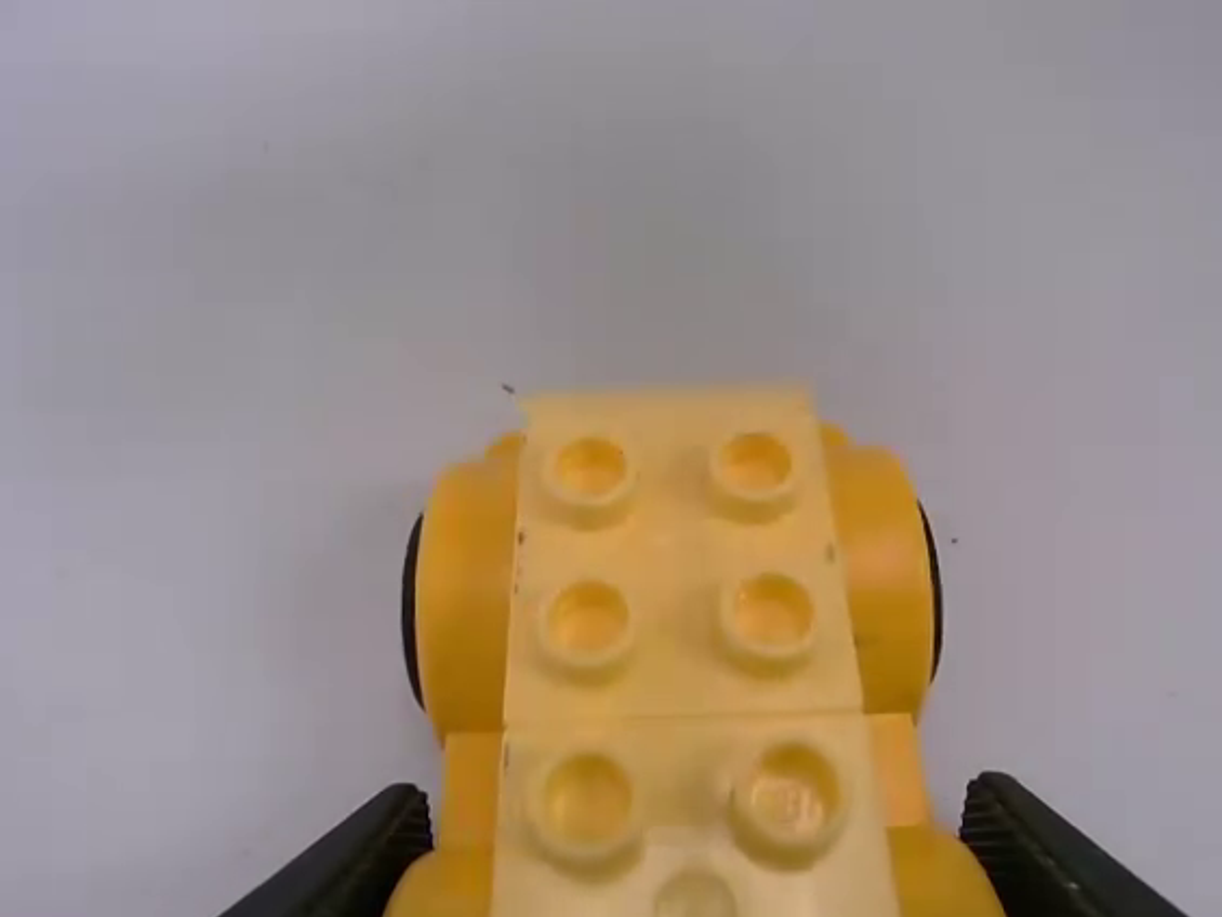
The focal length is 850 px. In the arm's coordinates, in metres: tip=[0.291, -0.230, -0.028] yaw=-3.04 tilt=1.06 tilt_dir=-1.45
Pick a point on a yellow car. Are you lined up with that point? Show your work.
Yellow car: pixel (680, 623)
Going straight down, the gripper lands at: (697, 829)
Gap right in the image ≈ 0.000 m
Gap up in the image ≈ 0.010 m
Image right, in the arm's axes = (cos(yaw), sin(yaw)) = (cos(-3.04), sin(-3.04)) = (-0.995, -0.101)
Image up, in the arm's axes = (-sin(yaw), cos(yaw)) = (0.101, -0.995)
Move = gap right * image right + gap up * image up = 0.000 * (-0.995, -0.101) + 0.010 * (0.101, -0.995) = (0.001, -0.010) m
Goal = tip + move = (0.291, -0.230) + (0.001, -0.010) = (0.292, -0.240) m
Length of the move = sqrt(0.001^2 + (-0.010)^2) = 0.010 m
Lined up (within 0.02 m)? 0.010 < 0.02, so yes
